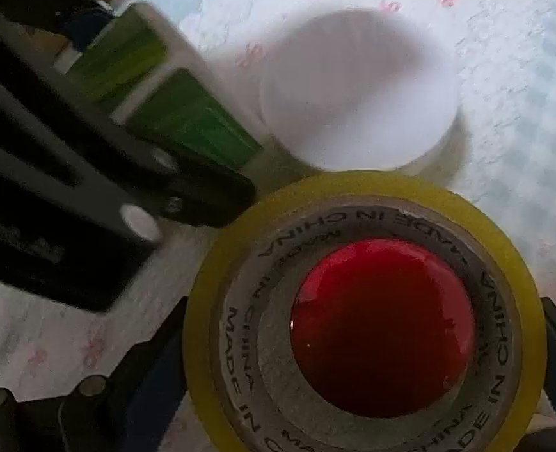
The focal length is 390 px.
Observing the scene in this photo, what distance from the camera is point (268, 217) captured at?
0.349 ft

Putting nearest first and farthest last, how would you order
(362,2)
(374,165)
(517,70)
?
(374,165) → (517,70) → (362,2)

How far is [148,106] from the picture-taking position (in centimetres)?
8.4

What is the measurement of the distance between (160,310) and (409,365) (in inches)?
3.91

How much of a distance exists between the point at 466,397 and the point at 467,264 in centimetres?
3.8

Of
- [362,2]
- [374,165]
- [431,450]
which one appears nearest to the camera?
[431,450]

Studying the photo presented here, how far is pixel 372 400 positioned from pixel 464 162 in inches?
3.90

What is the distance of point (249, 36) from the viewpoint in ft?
0.597

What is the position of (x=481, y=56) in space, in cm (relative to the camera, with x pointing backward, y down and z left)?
(-15.3, -7.9, -9.2)

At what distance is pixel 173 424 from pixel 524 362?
0.411 ft

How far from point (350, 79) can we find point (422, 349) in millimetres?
87

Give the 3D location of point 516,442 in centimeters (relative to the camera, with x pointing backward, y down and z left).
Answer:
(-7.6, 5.8, -5.6)

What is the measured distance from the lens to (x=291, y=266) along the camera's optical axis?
0.112 m

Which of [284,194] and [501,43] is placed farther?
[501,43]

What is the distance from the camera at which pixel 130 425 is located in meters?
0.072

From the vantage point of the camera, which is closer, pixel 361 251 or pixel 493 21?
pixel 361 251

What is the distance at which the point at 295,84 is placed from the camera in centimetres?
12.6

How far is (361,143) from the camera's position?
0.115 m

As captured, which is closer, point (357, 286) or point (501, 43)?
point (357, 286)

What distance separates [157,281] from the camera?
0.156 metres

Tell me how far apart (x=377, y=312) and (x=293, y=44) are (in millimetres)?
95

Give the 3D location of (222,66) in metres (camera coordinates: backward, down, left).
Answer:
(-0.180, -0.076, 0.030)

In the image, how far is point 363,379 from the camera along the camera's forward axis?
0.321 feet
